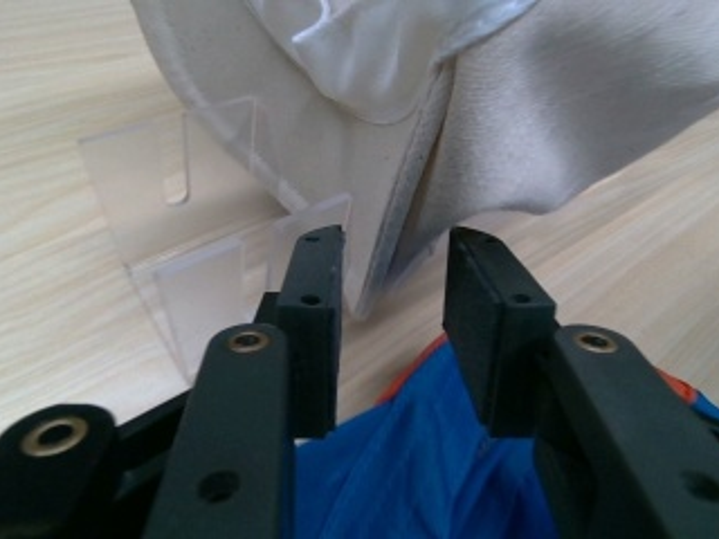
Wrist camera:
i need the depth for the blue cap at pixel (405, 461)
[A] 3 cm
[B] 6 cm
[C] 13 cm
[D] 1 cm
[C]

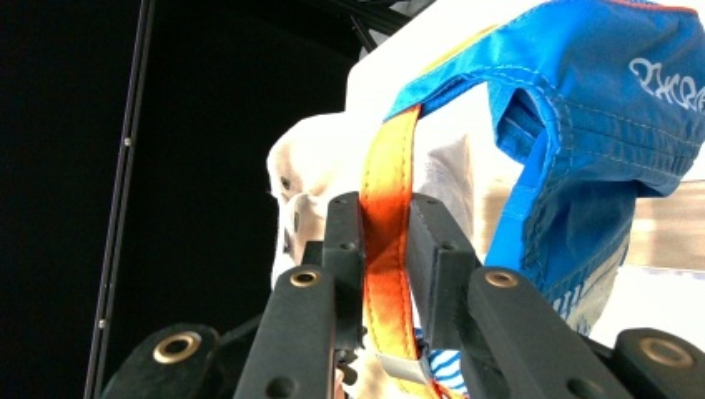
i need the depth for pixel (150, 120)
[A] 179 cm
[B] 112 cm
[B]

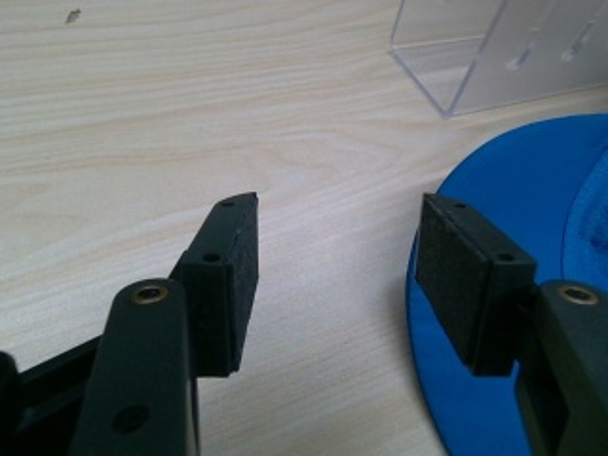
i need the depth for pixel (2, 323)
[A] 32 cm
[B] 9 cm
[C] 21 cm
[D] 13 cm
[D]

